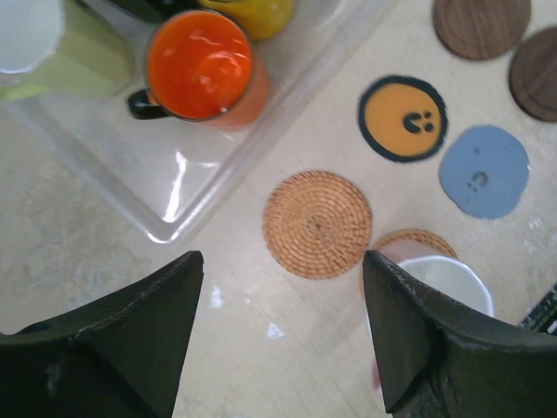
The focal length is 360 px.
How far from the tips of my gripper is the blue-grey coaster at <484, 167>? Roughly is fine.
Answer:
0.28 m.
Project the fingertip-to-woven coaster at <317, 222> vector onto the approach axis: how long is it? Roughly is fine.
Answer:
0.14 m.
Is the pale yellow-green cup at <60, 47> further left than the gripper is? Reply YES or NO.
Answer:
YES.
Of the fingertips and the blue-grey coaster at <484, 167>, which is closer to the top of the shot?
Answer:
The blue-grey coaster at <484, 167>.
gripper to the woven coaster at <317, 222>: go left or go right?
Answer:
Right.
